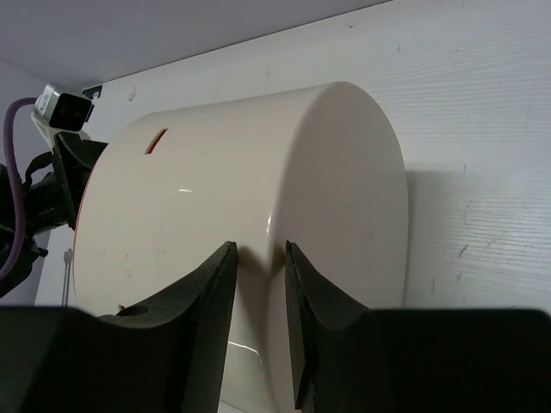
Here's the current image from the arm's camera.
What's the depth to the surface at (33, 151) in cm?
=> 84.8 cm
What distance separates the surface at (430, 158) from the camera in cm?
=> 34.5 cm
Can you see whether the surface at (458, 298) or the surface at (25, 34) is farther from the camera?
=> The surface at (25, 34)
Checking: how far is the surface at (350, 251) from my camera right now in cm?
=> 20.3 cm
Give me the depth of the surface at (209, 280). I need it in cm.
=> 9.8 cm
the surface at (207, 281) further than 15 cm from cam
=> No
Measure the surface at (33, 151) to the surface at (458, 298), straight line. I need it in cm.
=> 98.2 cm
